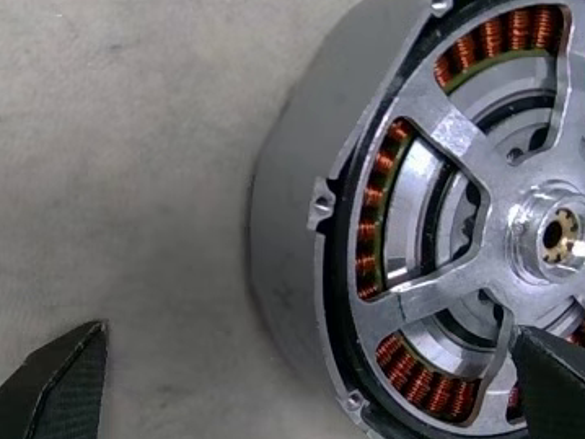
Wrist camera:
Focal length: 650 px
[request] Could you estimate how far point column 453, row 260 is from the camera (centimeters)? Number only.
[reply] 11.2
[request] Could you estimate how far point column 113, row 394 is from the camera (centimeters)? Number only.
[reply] 10.3
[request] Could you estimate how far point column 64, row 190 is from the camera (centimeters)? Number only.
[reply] 9.3
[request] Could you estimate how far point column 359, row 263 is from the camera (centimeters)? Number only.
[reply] 10.3
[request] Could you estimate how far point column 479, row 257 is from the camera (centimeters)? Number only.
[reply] 11.2
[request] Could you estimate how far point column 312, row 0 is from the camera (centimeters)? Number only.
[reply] 11.4
